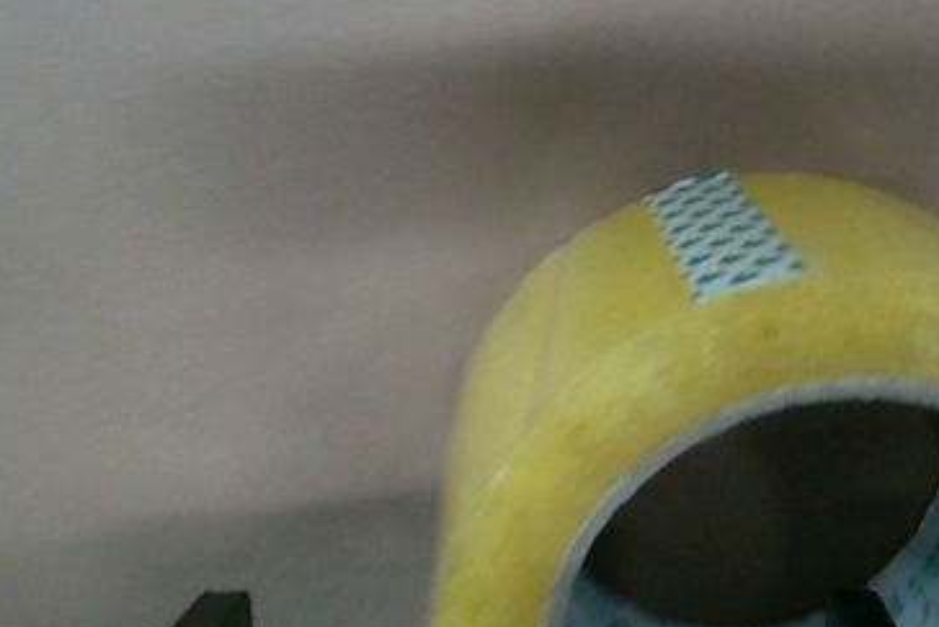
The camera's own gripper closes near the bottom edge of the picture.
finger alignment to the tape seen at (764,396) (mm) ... right: 30 / up: 47
